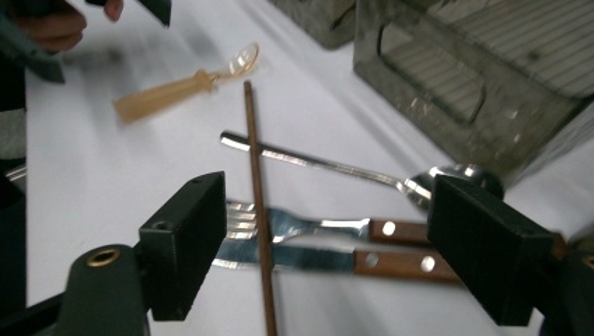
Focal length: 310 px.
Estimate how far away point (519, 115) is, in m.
0.14
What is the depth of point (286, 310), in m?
0.15
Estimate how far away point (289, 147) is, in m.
0.22
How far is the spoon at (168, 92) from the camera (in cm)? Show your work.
Real size ≈ 12.5 cm
Edges: (118, 113), (257, 56)
Size in the image = sqrt((257 - 118)^2 + (113 - 56)^2) = 150 px
Distance = focal length * real size / size in the image = 310 * 12.5 / 150 = 25.8 cm
